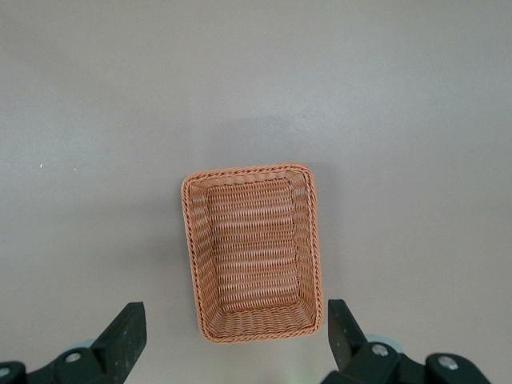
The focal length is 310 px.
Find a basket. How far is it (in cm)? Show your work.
Position in the image: (250, 216)
Endpoints: (246, 168), (261, 339)
Apparent size = √((261 − 246)² + (339 − 168)²) = 172 px
Real size ≈ 33.1 cm
Depth = focal length × real size ÷ apparent size = 310 × 33.1 ÷ 172 = 59.7 cm
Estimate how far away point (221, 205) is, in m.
0.625
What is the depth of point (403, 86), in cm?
58.9
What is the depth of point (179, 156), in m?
0.616
